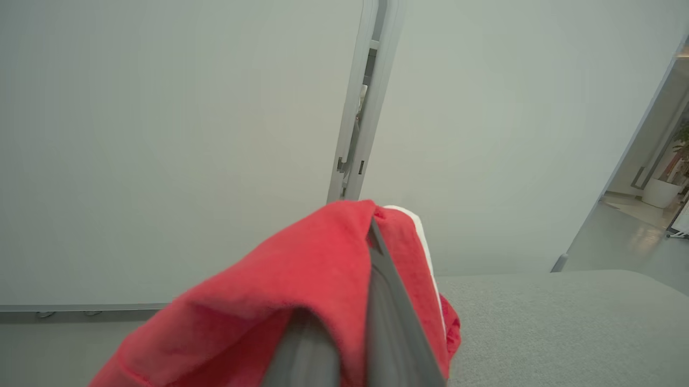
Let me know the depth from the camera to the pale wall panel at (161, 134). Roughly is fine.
around 50 cm

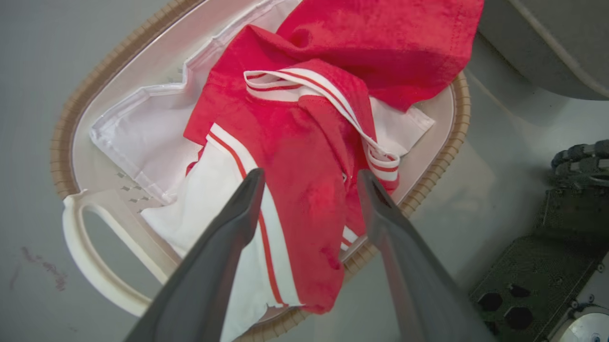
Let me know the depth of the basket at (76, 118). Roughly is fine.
around 16 cm

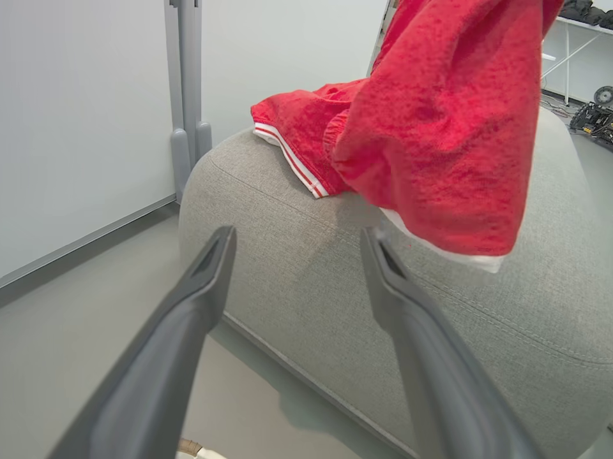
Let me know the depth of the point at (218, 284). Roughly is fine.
around 8 cm

